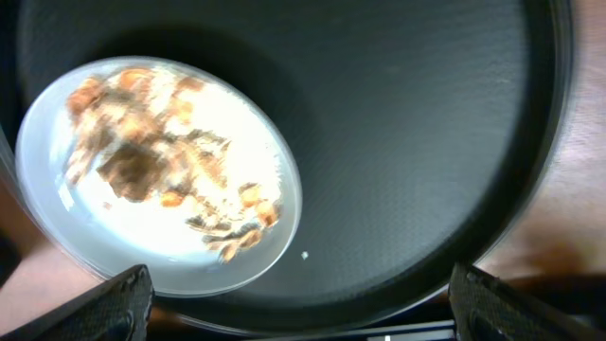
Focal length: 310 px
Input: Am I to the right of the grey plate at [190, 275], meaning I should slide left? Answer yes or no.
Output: yes
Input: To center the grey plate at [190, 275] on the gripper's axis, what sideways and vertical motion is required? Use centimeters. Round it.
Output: Shift 10 centimeters to the left and 12 centimeters down.
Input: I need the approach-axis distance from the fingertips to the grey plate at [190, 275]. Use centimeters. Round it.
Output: Still 12 centimeters.
